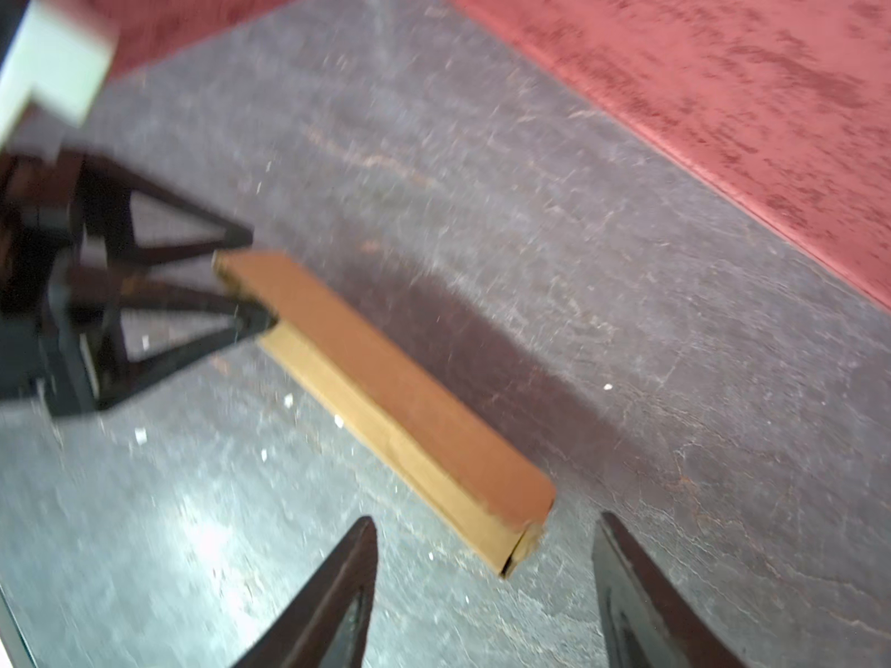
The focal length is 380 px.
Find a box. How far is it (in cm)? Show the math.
Location: (404, 393)
Edge pixels: (237, 251), (537, 540)
Size in pixels = √((537 - 237)² + (540 - 251)²) = 417 px
Physical size ≈ 20.2 cm
Depth = focal length × physical size / size in pixels = 380 × 20.2 / 417 = 18.4 cm
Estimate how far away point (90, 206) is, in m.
0.200
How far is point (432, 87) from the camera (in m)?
0.498
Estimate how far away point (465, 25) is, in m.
0.556
